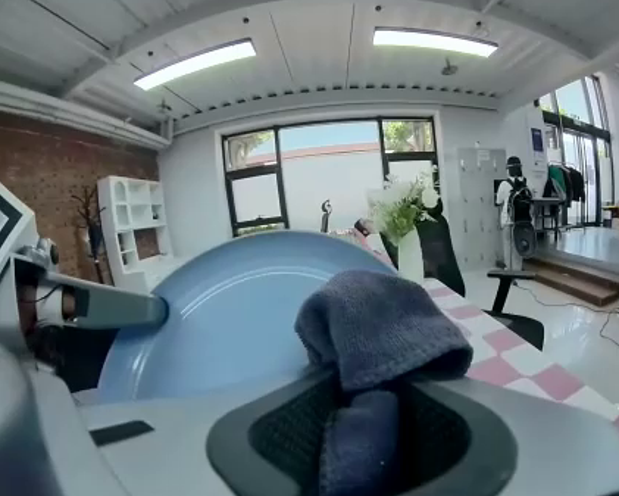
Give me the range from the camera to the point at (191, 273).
0.21 m
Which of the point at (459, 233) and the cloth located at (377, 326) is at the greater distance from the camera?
The point at (459, 233)
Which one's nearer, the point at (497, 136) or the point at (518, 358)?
The point at (518, 358)
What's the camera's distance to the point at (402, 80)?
2.59 m
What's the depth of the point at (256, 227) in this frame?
3.78 m
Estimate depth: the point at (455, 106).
2.75 m
